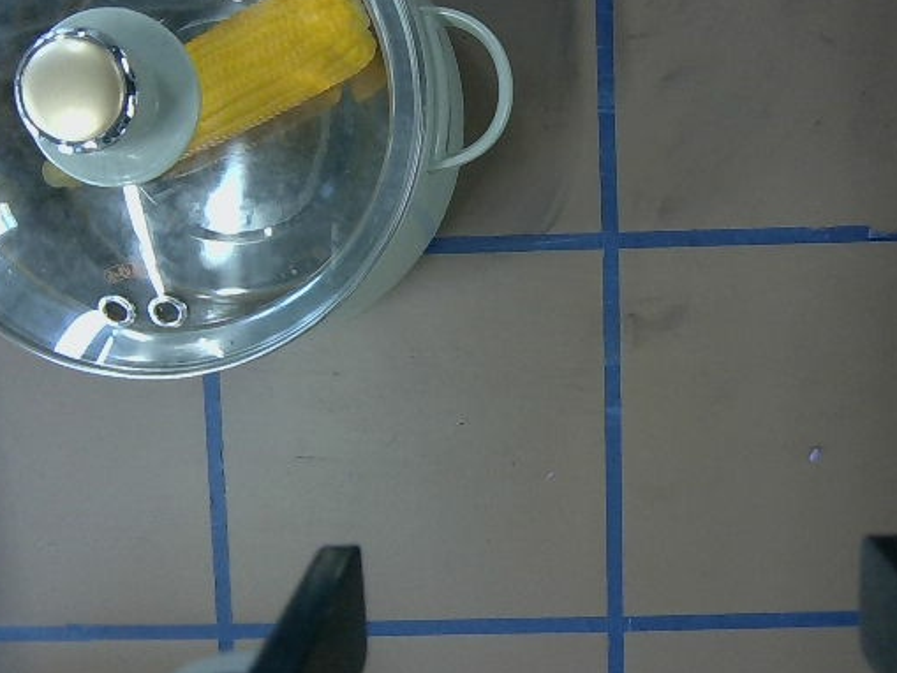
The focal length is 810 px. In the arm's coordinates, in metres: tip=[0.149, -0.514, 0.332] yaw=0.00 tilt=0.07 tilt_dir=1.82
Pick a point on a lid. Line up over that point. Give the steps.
Lid: at (140, 256)
Going straight down, the gripper lands at: (577, 340)
Offset right in the picture ≈ -0.213 m
Offset up in the picture ≈ 0.057 m
Picture right, in the arm's axes = (cos(yaw), sin(yaw)) = (cos(0.00), sin(0.00)) = (1.000, 0.000)
Picture up, in the arm's axes = (-sin(yaw), cos(yaw)) = (0.000, 1.000)
Move = offset right × picture right + offset up × picture up = -0.213 × (1.000, 0.000) + 0.057 × (0.000, 1.000) = (-0.213, 0.057) m
New position = tip + move = (0.149, -0.514) + (-0.213, 0.057) = (-0.064, -0.457) m
Length of the move = √((-0.213)² + 0.057²) = 0.220 m
Lined up already (within 0.02 m)? 0.220 ≥ 0.02, so no
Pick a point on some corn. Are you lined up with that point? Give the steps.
Corn: at (303, 41)
Going straight down, the gripper lands at: (577, 340)
Offset right in the picture ≈ -0.128 m
Offset up in the picture ≈ 0.158 m
Picture right, in the arm's axes = (cos(yaw), sin(yaw)) = (cos(0.00), sin(0.00)) = (1.000, 0.000)
Picture up, in the arm's axes = (-sin(yaw), cos(yaw)) = (0.000, 1.000)
Move = offset right × picture right + offset up × picture up = -0.128 × (1.000, 0.000) + 0.158 × (0.000, 1.000) = (-0.128, 0.158) m
New position = tip + move = (0.149, -0.514) + (-0.128, 0.158) = (0.021, -0.356) m
Length of the move = √((-0.128)² + 0.158²) = 0.203 m
Lined up (within 0.02 m)? 0.203 ≥ 0.02, so no
